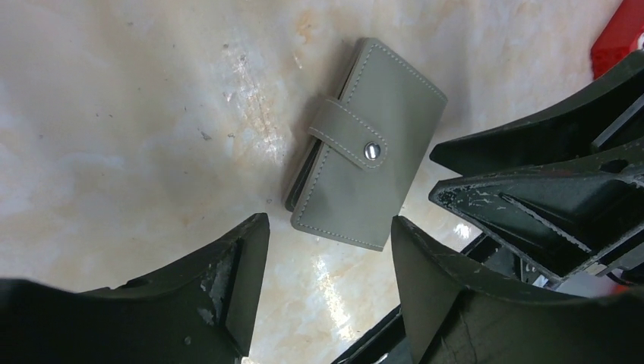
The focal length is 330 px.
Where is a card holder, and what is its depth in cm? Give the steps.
Location: (372, 127)
Edges: (324, 237), (403, 60)
Apparent size = sqrt((403 - 324)**2 + (237 - 60)**2) = 194 px
Actual size ~ 10.3 cm
Depth = focal length * actual size / apparent size = 330 * 10.3 / 194 = 17.5 cm
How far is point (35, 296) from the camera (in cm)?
3.6
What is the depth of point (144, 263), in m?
0.144
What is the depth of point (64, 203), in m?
0.123
